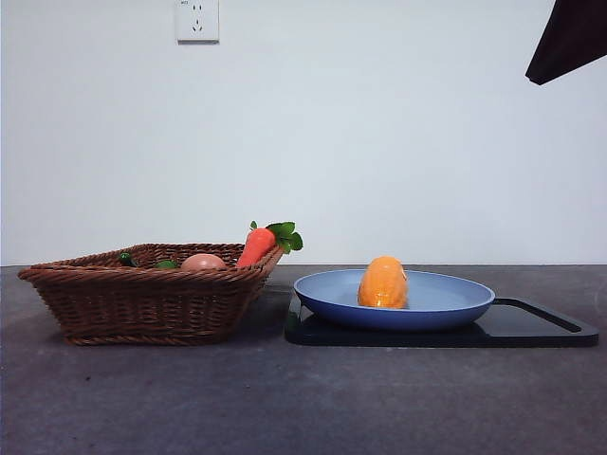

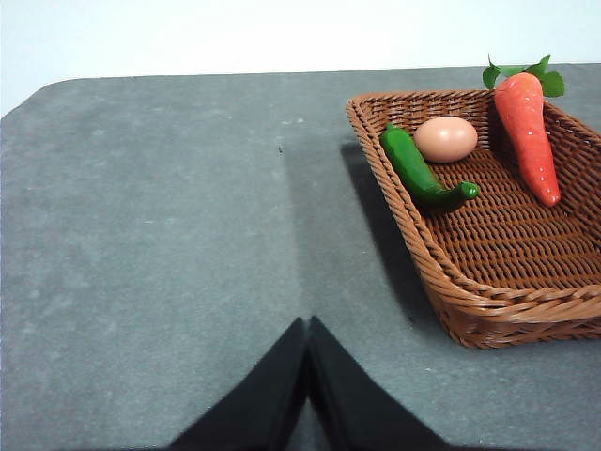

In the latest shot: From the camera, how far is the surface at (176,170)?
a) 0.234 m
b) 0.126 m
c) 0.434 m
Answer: c
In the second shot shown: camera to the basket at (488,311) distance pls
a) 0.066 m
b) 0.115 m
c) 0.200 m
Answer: c
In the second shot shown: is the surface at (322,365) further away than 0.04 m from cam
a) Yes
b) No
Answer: a
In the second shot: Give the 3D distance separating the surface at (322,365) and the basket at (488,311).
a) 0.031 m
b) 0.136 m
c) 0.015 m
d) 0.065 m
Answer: b
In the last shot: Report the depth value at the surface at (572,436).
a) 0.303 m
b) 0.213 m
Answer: b
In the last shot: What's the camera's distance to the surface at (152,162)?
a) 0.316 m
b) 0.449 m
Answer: b
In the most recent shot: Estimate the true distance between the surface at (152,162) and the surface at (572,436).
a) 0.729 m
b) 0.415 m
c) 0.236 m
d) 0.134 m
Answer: b
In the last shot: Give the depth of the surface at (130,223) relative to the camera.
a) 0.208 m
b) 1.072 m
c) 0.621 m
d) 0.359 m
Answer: d
